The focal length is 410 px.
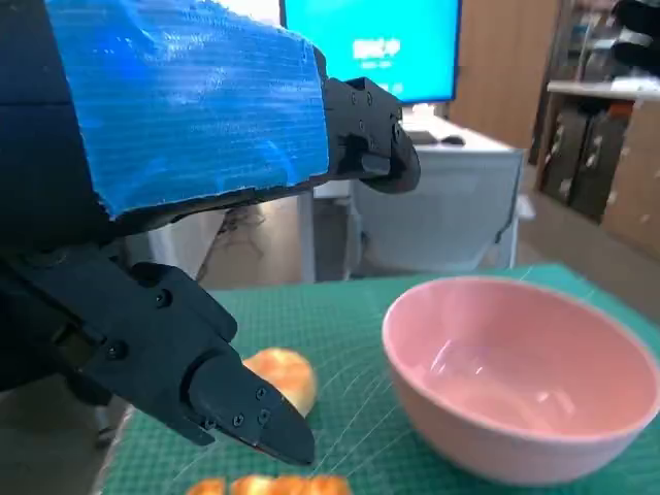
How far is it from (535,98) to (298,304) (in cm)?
342.9

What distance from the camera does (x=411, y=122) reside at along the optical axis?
70.01 inches

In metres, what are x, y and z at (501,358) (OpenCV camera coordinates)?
(0.168, 0.105, 0.390)

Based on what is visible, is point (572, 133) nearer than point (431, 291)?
No

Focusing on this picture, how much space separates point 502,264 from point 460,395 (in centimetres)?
91.9

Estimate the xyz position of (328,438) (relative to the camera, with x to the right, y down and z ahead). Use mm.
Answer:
(0, 159, 339)

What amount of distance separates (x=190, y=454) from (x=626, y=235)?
280.0 cm

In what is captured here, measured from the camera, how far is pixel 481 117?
3.589 meters

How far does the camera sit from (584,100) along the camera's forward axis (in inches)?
108.96

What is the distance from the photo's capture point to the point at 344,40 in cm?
123.0

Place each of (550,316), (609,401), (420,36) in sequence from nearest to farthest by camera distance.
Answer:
(609,401) < (550,316) < (420,36)

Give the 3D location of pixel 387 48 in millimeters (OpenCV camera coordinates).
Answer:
(183, -632, 1264)

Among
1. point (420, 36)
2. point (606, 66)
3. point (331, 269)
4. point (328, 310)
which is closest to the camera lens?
point (328, 310)

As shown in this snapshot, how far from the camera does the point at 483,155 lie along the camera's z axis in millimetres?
1027

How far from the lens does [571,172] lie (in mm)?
2893

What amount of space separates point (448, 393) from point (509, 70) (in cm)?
361.9

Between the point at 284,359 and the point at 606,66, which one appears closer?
the point at 284,359

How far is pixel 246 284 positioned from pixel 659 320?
1.833 metres

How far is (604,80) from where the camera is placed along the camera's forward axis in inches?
107.19

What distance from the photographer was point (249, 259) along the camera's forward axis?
2239mm

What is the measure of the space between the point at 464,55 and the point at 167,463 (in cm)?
392.6

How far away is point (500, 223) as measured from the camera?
1.111m
